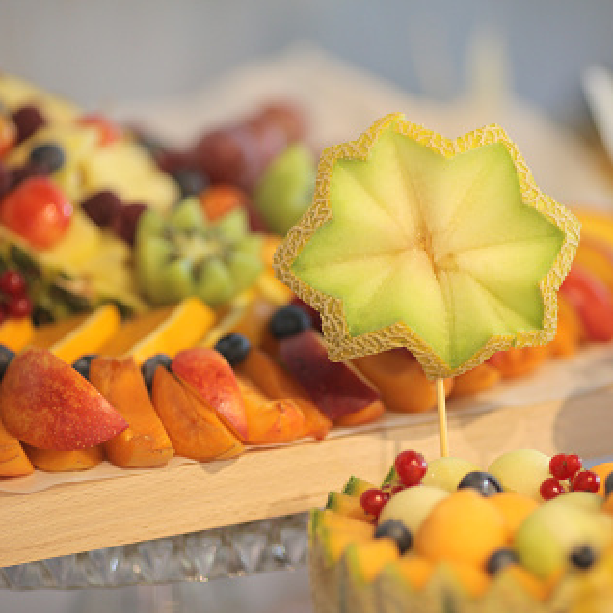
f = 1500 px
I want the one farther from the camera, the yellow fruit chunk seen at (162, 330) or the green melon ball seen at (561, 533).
the yellow fruit chunk
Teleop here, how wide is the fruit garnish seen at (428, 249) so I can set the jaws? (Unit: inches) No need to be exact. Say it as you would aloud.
four inches
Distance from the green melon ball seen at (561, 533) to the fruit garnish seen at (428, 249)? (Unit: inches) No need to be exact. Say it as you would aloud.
six inches
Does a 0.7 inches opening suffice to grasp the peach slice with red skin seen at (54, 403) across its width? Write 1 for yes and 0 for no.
0
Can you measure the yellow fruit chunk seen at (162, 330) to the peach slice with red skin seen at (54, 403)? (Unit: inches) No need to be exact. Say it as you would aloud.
four inches
